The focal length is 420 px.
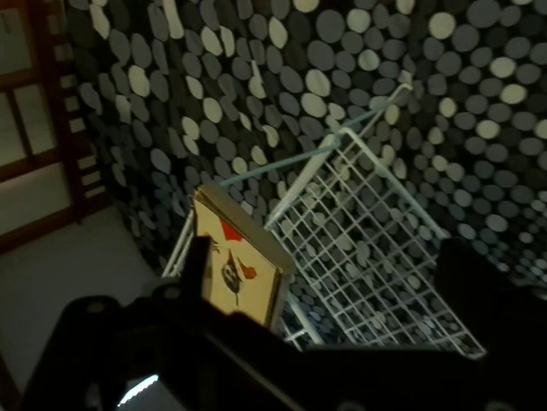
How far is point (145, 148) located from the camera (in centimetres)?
125.7

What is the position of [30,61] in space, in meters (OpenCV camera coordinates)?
(-0.852, -0.503, 1.412)

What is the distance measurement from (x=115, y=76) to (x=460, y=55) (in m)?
0.994

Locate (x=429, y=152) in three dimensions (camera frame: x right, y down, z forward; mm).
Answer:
(206, -71, 574)

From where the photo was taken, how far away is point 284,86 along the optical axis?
71.3cm

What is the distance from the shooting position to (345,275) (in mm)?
807

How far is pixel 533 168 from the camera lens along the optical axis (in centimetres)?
49.2

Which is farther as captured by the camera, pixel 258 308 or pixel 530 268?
pixel 530 268

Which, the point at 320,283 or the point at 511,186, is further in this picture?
the point at 320,283

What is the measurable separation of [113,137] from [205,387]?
57.82 inches

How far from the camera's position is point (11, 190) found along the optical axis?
66.82 inches

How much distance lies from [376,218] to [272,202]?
0.269 metres

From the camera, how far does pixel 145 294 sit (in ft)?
0.376

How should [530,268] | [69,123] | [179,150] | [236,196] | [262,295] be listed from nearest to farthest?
[262,295] → [530,268] → [236,196] → [179,150] → [69,123]

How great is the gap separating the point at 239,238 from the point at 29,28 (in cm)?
130.4

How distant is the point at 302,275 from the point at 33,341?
1.258 m

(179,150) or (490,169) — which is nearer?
(490,169)

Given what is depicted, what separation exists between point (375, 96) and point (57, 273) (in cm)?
162.9

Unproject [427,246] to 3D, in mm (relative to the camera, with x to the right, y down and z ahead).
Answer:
(229, 61, 643)

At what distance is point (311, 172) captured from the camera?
0.535m

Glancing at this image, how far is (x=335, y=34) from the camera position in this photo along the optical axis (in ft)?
1.960

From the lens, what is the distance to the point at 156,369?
0.373 feet

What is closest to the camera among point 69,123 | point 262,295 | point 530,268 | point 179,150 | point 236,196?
point 262,295
